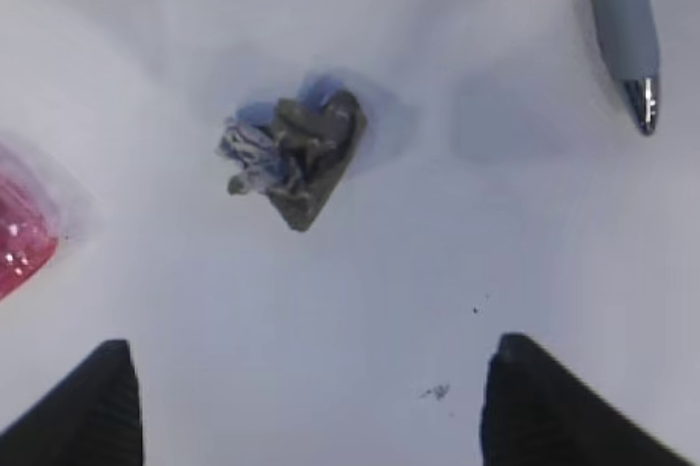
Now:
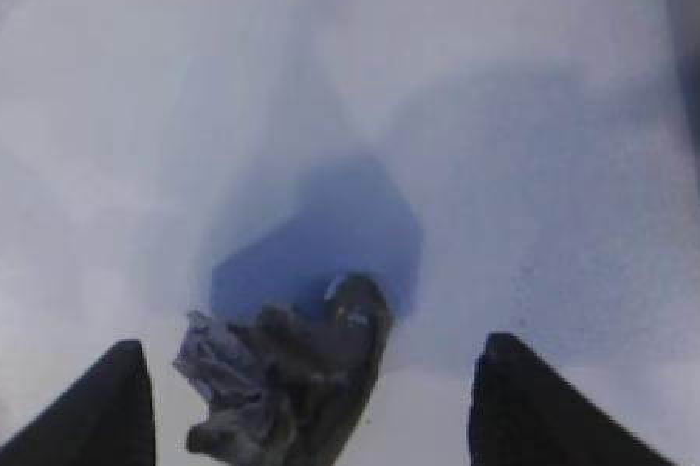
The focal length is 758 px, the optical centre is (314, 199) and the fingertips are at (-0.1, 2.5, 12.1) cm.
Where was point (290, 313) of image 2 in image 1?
[297, 104]
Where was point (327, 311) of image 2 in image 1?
[321, 109]
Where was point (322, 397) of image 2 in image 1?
[318, 155]
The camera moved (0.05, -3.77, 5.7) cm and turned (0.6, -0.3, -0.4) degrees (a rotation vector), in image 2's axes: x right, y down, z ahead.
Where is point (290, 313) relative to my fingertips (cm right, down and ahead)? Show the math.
In image 1: (297, 104)
Lens distortion: small
Without the rotation = (297, 104) rotated by (-0.6, 0.3, 0.4) degrees = (302, 112)
Disparity in y = 112 - 313 = -201 px
Pixels from centre = 112 - 199 = -87 px
Depth = (focal length · move down - pixels from centre · move ahead) / disparity = (758 · (-3.77) - (-87) · 5.7) / (-201) = (-2857.66 - (-495.9)) / (-201) = -2361.76 / (-201) = 11.8 cm
Right of the camera = (x - centre x) · depth / focal length = (290 - 314) · 11.8 / 758 = -0.4 cm
Down from the camera = (y - centre y) · depth / focal length = (313 - 199) · 11.8 / 758 = 1.8 cm
Offset = (right, down, depth) - fingertips = (-0.4, 1.8, 11.8) - (-0.1, 2.5, 12.1) = (-0.3, -0.7, -0.3) cm
Between the fingers? yes
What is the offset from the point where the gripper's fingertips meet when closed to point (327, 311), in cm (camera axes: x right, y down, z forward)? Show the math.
In image 1: (321, 109)
Lens distortion: small
Without the rotation = (321, 109) rotated by (-0.6, 0.3, 0.4) degrees = (326, 117)
Disparity in y = 117 - 311 = -194 px
Pixels from centre = 117 - 199 = -82 px
Depth = (focal length · move down - pixels from centre · move ahead) / disparity = (758 · (-3.77) - (-82) · 5.7) / (-194) = (-2857.66 - (-467.4)) / (-194) = -2390.26 / (-194) = 12.3 cm
Right of the camera = (x - centre x) · depth / focal length = (327 - 314) · 12.3 / 758 = 0.2 cm
Down from the camera = (y - centre y) · depth / focal length = (311 - 199) · 12.3 / 758 = 1.8 cm
Offset = (right, down, depth) - fingertips = (0.2, 1.8, 12.3) - (-0.1, 2.5, 12.1) = (0.3, -0.7, 0.2) cm
Between the fingers? yes
